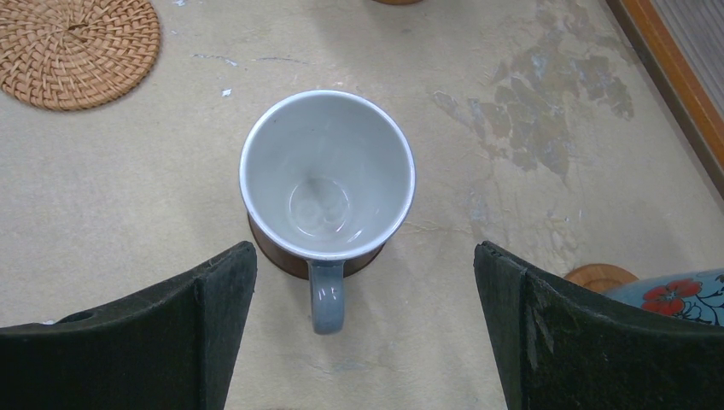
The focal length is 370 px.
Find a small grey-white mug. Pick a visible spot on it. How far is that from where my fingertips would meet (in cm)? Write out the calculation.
Where the fingertips would meet: at (364, 249), depth ≈ 15.0 cm
Small grey-white mug: at (327, 171), depth ≈ 22.4 cm
Forward = object depth - fingertip depth = 22.4 - 15.0 = 7.4 cm
Right of the fingertips ≈ -2.3 cm
Down from the fingertips ≈ -3.9 cm
Total distance = sqrt(forward^2 + right^2 + down^2) = sqrt(7.4^2 + (-2.3)^2 + (-3.9)^2) = 8.7 cm
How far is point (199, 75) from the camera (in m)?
0.238
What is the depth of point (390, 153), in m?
0.163
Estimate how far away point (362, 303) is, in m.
0.229
